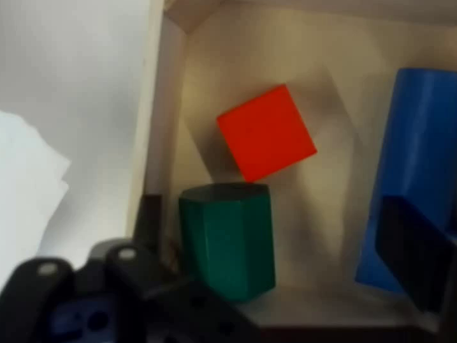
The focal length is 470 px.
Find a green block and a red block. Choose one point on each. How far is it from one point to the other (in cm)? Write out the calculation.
Green block: pixel (225, 213), depth ≈ 18.2 cm
Red block: pixel (262, 127), depth ≈ 19.3 cm
Gap in the image plane ≈ 3.8 cm
Depth gap = 19.3 - 18.2 = 1.1 cm
Total distance = √(gap in the image plane² + depth gap²) = √(3.8² + 1.1²) = 4.0 cm
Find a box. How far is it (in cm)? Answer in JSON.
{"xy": [262, 23], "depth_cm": 21.2}
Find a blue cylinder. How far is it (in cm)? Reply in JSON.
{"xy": [435, 97], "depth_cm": 18.3}
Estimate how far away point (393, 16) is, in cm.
19.4
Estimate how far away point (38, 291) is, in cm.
10.3
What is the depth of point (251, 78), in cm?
21.6
